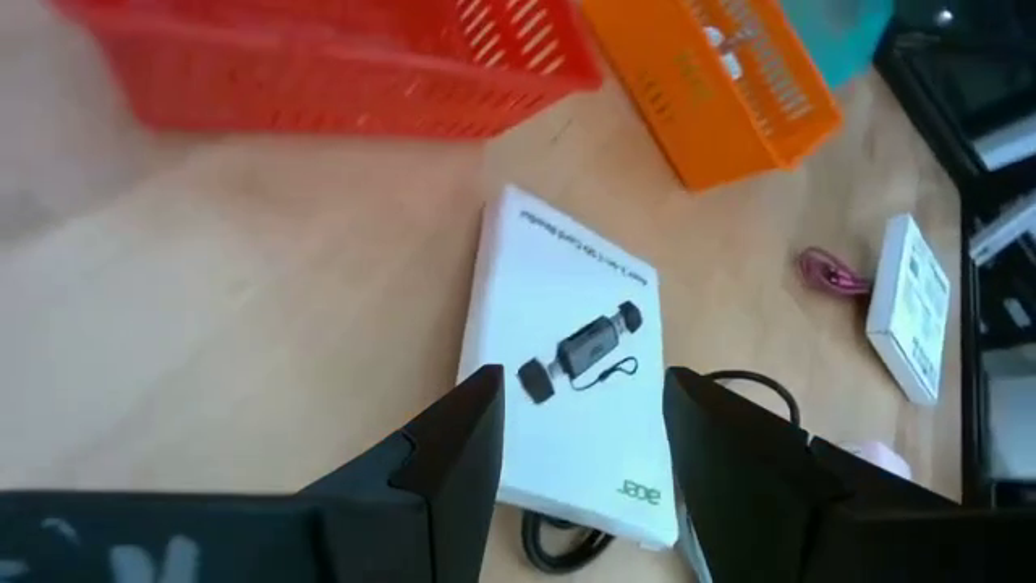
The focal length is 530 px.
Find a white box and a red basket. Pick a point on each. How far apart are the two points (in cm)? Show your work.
White box: pixel (562, 313), depth ~ 18.2 cm
Red basket: pixel (405, 67), depth ~ 14.1 cm
Gap across the image ~ 8.2 cm
Depth gap = 18.2 - 14.1 = 4.1 cm
Distance = sqrt(gap across the image**2 + depth gap**2) = sqrt(8.2**2 + 4.1**2) = 9.2 cm
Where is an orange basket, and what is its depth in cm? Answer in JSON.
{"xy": [738, 127], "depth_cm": 25.5}
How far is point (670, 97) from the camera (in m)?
0.275
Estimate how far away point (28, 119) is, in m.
0.133
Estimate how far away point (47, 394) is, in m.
0.120
